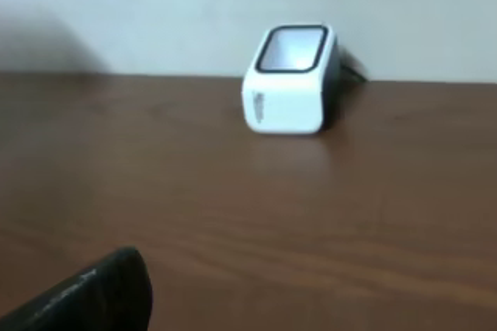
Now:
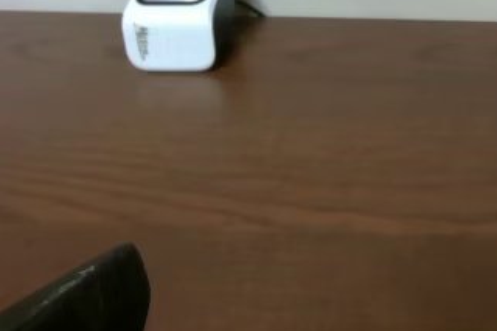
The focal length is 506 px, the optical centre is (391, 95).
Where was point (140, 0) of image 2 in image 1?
[258, 69]
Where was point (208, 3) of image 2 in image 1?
[318, 72]
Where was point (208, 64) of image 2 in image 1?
[316, 128]
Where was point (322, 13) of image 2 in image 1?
[420, 76]
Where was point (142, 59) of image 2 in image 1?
[257, 123]
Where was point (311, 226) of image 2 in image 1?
[417, 294]
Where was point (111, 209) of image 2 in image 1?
[233, 265]
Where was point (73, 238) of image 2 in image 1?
[202, 292]
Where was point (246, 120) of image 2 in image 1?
[351, 183]
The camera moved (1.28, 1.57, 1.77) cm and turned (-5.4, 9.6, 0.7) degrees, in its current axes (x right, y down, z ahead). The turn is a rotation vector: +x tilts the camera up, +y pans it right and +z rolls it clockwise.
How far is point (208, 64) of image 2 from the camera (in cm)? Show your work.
Same point in image 1: (316, 128)
Lens distortion: small
With the camera's turn undone = (316, 128) rotated by (5.4, -9.6, -0.7) degrees = (227, 82)
Disparity in x = 227 - 208 = 19 px
Pixels from centre = 227 - 391 = -164 px
Depth = (focal length × move right - pixels from centre × move ahead) / disparity = (506 × 1.28 - (-164) × 1.77) / 19 = (647.68 - (-290.28)) / 19 = 937.96 / 19 = 49.4 cm
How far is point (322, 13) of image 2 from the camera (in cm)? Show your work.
Same point in image 1: (420, 76)
Lens distortion: small
With the camera's turn undone = (420, 76) rotated by (5.4, -9.6, -0.7) degrees = (334, 28)
Disparity in y = 28 - 13 = 15 px
Pixels from centre = 28 - 95 = -67 px
Depth = (focal length × move down - pixels from centre × move ahead) / disparity = (506 × 1.57 - (-67) × 1.77) / 15 = (794.42 - (-118.59)) / 15 = 913.01 / 15 = 60.9 cm
